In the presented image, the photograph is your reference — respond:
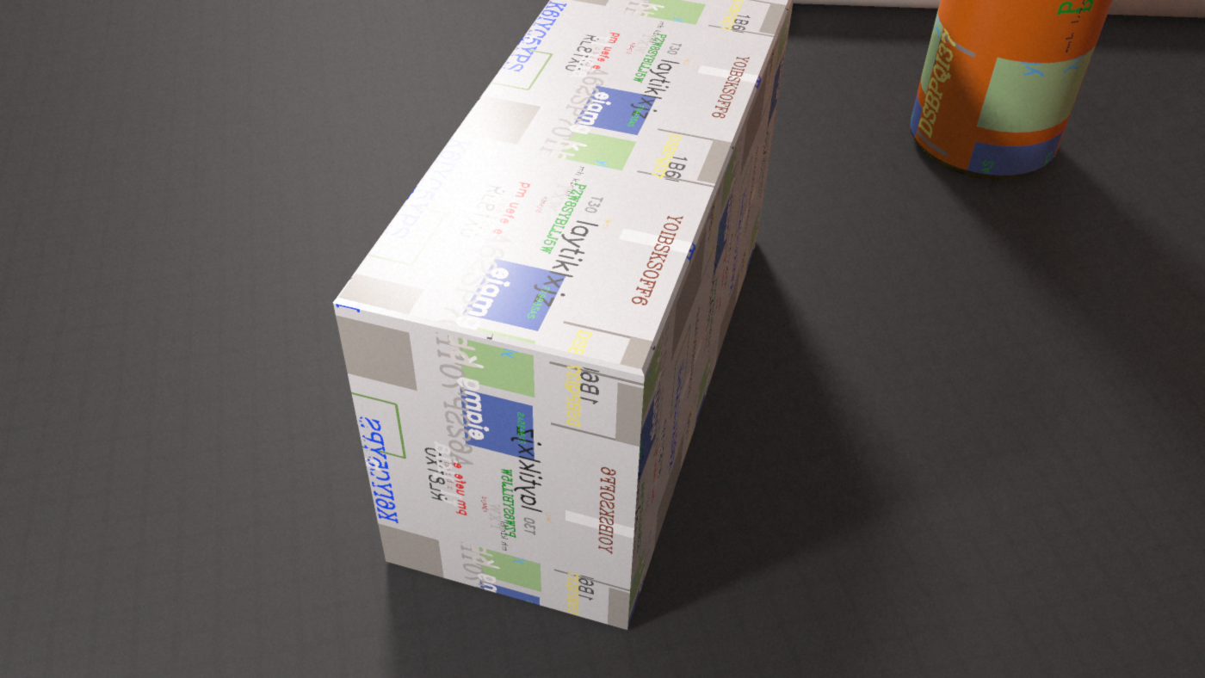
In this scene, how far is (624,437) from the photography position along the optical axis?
21.8cm

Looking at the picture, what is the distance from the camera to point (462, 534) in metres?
0.260

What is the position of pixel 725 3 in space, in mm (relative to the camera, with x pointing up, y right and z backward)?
(92, 33, -304)

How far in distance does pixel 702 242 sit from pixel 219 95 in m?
0.262

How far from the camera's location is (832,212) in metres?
0.384

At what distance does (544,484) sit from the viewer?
237 mm

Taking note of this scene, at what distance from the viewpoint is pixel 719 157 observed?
0.253m

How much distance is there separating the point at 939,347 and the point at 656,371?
0.152 metres

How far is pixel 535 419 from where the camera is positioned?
0.223 m

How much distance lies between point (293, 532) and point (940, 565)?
0.540 feet

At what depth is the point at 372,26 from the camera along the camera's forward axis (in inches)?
18.45

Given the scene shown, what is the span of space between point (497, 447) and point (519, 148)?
0.069 meters

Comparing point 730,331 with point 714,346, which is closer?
point 714,346

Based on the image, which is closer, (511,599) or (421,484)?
(421,484)

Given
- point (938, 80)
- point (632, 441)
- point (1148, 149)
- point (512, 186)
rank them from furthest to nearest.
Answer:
1. point (1148, 149)
2. point (938, 80)
3. point (512, 186)
4. point (632, 441)

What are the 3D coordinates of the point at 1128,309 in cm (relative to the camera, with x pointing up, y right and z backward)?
(0.9, 16.6, -35.2)

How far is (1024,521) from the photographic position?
0.292m

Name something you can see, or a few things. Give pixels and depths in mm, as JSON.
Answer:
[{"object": "box", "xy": [565, 298], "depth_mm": 218}]
